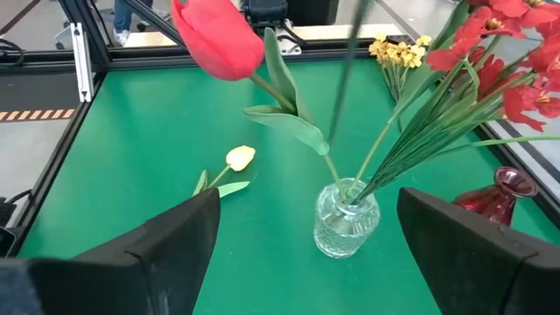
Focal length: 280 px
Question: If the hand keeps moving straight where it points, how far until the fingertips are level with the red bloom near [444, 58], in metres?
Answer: 0.085 m

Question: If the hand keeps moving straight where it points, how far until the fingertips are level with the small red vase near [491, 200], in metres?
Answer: 0.202 m

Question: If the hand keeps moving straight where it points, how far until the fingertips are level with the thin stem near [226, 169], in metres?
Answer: 0.318 m

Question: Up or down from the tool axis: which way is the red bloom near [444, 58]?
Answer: Up

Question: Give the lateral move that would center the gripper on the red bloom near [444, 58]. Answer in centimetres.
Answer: Right 9.0 cm

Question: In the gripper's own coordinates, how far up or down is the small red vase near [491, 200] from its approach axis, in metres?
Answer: Down 0.114 m

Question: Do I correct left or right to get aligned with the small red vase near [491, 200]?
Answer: Right

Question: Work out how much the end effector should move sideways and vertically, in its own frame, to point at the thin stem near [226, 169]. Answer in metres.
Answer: Left 0.094 m; down 0.122 m

